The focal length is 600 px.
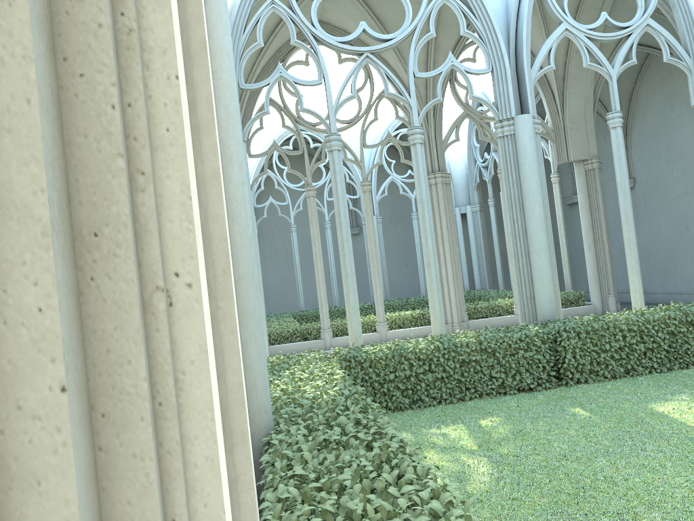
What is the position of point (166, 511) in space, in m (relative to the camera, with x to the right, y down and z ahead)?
(-0.12, 0.17, 0.41)

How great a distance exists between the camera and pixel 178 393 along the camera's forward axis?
0.43m

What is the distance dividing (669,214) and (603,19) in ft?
34.0

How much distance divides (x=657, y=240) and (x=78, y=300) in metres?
20.8

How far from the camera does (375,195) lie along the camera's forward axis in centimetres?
2241

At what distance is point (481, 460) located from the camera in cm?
553

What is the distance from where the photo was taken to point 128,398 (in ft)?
1.31

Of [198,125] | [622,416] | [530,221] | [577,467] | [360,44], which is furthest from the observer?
[360,44]

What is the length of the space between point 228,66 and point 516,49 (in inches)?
264

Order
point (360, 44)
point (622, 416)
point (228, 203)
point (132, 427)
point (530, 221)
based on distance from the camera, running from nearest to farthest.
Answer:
point (132, 427) < point (228, 203) < point (622, 416) < point (530, 221) < point (360, 44)

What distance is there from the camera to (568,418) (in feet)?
21.8

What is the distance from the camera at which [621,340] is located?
27.4 ft

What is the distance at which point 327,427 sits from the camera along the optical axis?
4.19m

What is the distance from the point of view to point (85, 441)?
14.8 inches

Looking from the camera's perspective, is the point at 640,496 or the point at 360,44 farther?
the point at 360,44

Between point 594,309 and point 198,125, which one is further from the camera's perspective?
point 594,309

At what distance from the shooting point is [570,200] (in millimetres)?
23164

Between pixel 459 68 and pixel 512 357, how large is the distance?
4.47m

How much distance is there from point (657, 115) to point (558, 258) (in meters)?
8.22

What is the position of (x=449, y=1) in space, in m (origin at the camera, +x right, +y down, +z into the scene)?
(1.59, -4.02, 9.33)

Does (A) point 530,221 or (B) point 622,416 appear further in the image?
(A) point 530,221

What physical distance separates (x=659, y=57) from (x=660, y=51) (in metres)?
1.79

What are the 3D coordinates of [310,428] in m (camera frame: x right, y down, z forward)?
(-0.25, 1.16, 4.17)
